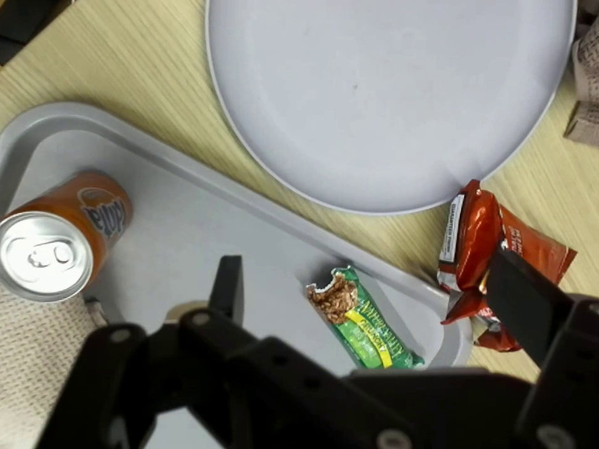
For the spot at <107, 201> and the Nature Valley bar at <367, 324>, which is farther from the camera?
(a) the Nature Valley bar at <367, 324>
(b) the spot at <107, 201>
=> (a) the Nature Valley bar at <367, 324>
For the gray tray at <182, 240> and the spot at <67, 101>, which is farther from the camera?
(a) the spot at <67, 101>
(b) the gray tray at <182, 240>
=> (b) the gray tray at <182, 240>
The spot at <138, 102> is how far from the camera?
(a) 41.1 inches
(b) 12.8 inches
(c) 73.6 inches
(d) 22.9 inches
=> (b) 12.8 inches
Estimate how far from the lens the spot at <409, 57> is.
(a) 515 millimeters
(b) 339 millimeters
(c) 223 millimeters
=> (b) 339 millimeters
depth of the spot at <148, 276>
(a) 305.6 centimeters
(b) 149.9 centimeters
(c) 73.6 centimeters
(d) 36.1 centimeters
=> (d) 36.1 centimeters
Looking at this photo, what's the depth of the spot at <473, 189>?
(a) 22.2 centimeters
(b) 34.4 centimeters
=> (b) 34.4 centimeters
